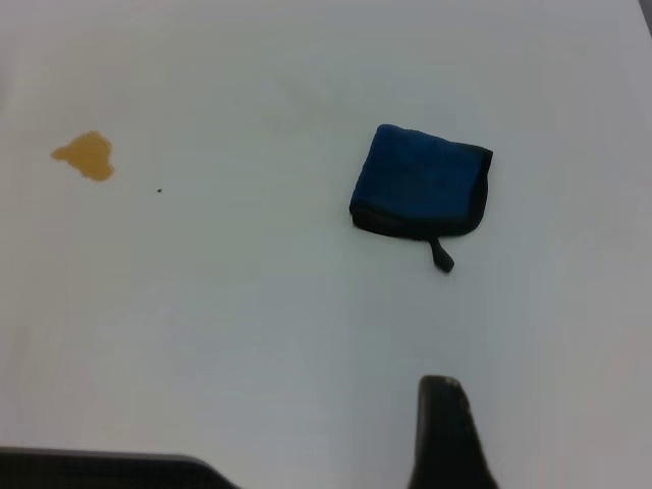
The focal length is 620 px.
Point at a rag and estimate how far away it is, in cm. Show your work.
Position in the image: (419, 194)
Opposite edges: (361, 172), (482, 217)
Size in the image = sqrt((482 - 361)**2 + (217 - 172)**2) = 129 px
True size ~ 11.7 cm
Depth = focal length * true size / size in the image = 620 * 11.7 / 129 = 56.2 cm
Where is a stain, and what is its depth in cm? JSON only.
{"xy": [87, 156], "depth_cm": 60.7}
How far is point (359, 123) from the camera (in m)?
0.63
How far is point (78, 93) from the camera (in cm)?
65.0
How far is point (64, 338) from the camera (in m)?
0.51
